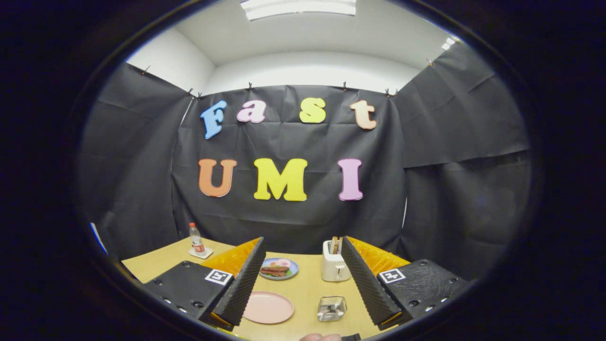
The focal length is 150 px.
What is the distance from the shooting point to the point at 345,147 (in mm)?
1026

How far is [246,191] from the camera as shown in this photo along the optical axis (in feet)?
3.210

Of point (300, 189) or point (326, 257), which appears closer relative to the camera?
point (326, 257)

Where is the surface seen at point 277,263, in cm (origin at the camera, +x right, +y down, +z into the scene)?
(-14.9, 51.6, 62.9)

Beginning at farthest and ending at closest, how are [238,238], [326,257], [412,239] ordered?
[238,238]
[412,239]
[326,257]

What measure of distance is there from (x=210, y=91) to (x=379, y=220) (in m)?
2.182

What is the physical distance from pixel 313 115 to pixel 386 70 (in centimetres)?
124.2

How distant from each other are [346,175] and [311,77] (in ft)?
3.717

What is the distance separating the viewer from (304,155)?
1033 mm

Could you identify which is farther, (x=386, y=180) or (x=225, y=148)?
(x=225, y=148)

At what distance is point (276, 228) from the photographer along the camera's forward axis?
2.986 ft

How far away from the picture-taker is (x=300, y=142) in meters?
1.046

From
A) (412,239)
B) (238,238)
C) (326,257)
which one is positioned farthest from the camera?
(238,238)

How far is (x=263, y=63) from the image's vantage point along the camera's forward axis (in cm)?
131.2

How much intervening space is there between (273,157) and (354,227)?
2.523ft

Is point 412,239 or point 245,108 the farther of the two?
point 245,108

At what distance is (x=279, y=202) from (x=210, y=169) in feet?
2.020

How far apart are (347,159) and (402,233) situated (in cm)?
70.3

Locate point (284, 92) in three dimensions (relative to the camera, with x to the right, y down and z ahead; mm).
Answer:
(-201, -815, 1144)

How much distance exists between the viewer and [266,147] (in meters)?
1.041

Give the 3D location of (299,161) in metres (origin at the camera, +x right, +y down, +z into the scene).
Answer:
(-0.053, -0.094, 1.024)

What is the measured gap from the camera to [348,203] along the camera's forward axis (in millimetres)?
945

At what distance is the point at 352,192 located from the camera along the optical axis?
952 millimetres
